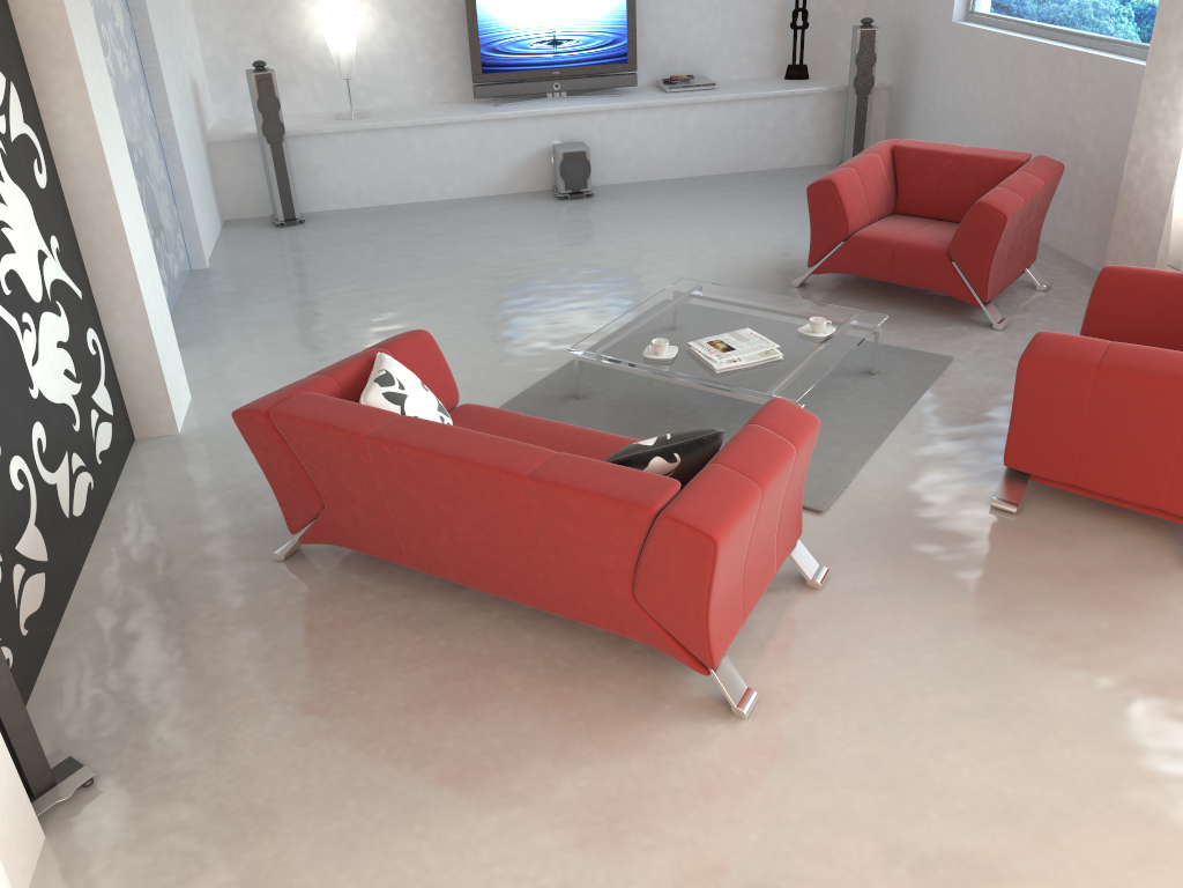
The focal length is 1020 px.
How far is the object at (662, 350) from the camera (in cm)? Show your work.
Opposite edges: (644, 349), (678, 349)
Actual size: about 15.8 cm
Apparent size = 678 - 644 = 34 px
Distance from the camera = focal length * actual size / apparent size = 1020 * 15.8 / 34 = 474.0 cm
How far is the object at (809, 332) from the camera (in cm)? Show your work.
Opposite edges: (798, 331), (836, 327)
Actual size: about 18.4 cm
Apparent size = sqrt((836 - 798)^2 + (331 - 327)^2) = 38 px
Distance from the camera = focal length * actual size / apparent size = 1020 * 18.4 / 38 = 493.9 cm
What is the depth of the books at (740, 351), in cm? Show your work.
Opposite edges: (687, 343), (782, 357)
Actual size: about 44.2 cm
Apparent size = sqrt((782 - 687)^2 + (357 - 343)^2) = 96 px
Distance from the camera = focal length * actual size / apparent size = 1020 * 44.2 / 96 = 469.6 cm
